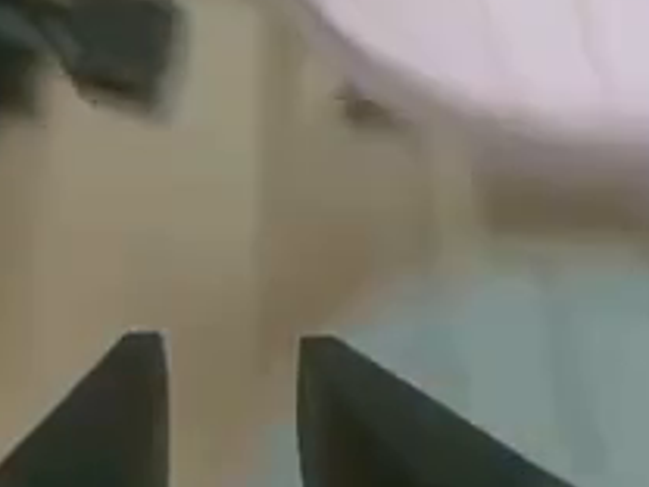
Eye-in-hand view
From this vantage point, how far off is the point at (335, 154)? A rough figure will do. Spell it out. Four hundred sixty-two millimetres
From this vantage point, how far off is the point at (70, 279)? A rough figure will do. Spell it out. Four hundred six millimetres
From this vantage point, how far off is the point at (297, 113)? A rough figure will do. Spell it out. Four hundred sixty-five millimetres
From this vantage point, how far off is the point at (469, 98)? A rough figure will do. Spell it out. Two hundred thirty-eight millimetres
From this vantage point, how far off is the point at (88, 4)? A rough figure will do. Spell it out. Two hundred fifty-eight millimetres
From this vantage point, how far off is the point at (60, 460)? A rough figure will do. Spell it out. Seventy-three millimetres
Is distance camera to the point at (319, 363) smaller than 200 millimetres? Yes
